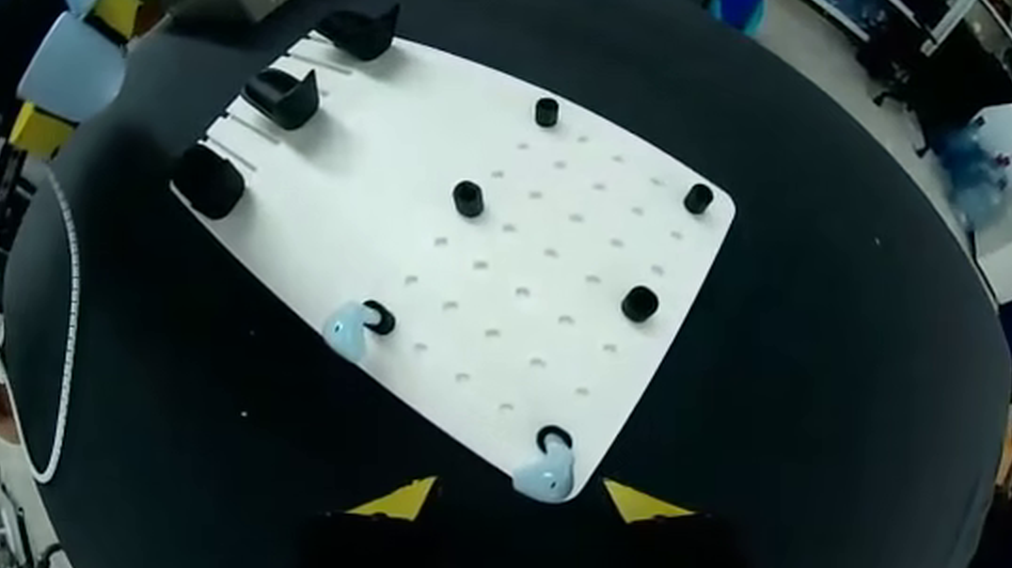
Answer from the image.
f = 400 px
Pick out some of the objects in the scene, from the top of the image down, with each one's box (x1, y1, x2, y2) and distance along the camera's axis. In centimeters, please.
- white pegboard: [203, 36, 734, 493]; 15.5 cm
- black cylindrical peg: [534, 98, 559, 128]; 16.0 cm
- black cylindrical peg: [453, 181, 485, 218]; 15.0 cm
- black cylindrical peg: [683, 184, 713, 214]; 15.2 cm
- black cylindrical peg: [621, 286, 658, 323]; 14.3 cm
- light blue plastic piece: [324, 301, 382, 363]; 11.6 cm
- light blue plastic piece: [512, 434, 574, 504]; 11.0 cm

